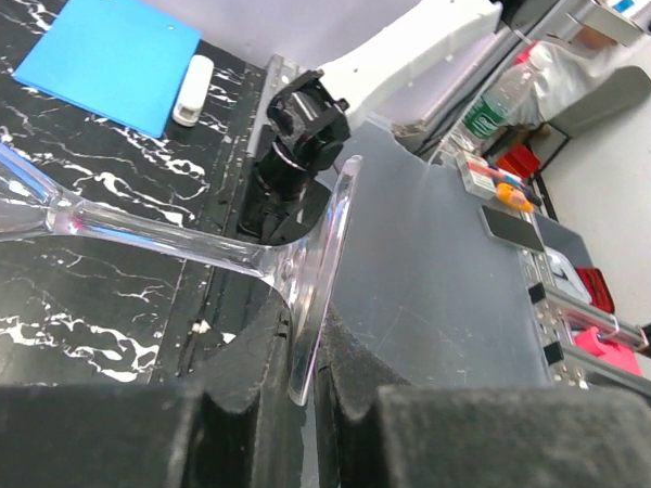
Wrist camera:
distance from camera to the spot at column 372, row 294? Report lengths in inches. Measured from the camera, the spot at column 372, row 294 is 22.9in away.
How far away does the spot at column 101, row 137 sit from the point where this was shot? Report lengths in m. From the lens, the spot at column 101, row 137 is about 0.499m away.
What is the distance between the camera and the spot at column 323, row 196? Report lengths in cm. From where the picture was taken, the spot at column 323, row 196 is about 64.3cm away.
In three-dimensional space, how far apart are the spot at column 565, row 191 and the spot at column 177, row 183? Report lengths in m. The distance from the spot at column 565, row 191 to the spot at column 177, row 183 is 2.860m.
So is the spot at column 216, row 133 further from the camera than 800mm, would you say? No
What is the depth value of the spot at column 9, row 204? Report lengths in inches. The spot at column 9, row 204 lies at roughly 5.0in from the camera.
